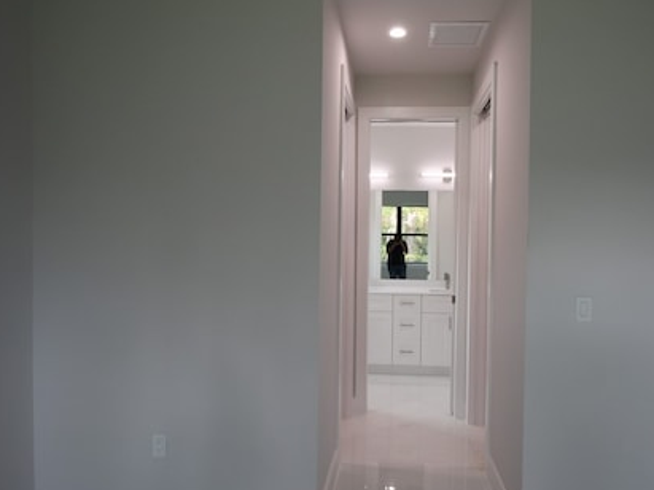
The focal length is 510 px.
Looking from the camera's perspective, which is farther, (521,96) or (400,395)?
(400,395)

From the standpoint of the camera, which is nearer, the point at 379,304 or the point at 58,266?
the point at 58,266

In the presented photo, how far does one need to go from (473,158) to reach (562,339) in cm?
192

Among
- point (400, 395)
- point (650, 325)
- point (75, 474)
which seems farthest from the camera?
point (400, 395)

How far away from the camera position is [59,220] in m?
2.46

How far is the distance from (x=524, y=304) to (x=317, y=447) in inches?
44.4

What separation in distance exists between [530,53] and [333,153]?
105 centimetres

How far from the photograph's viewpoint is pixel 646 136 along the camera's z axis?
6.83 ft

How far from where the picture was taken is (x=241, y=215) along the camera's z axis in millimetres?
2328

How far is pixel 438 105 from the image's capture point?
385cm

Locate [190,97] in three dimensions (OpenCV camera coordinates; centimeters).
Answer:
(-61, -66, 237)

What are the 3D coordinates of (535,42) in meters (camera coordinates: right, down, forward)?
(0.90, -0.87, 2.14)

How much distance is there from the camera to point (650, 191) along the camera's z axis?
208 centimetres

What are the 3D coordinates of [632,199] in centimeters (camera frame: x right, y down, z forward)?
(131, -19, 209)

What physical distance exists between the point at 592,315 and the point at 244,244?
1.56m

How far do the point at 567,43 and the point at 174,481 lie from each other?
103 inches

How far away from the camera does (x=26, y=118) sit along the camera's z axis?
2.44 metres

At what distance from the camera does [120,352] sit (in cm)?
243

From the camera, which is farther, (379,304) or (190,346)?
(379,304)

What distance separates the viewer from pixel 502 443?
8.52 ft

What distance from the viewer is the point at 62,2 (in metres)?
2.45

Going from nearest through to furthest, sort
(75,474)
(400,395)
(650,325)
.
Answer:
(650,325) → (75,474) → (400,395)

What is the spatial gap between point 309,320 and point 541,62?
4.94ft
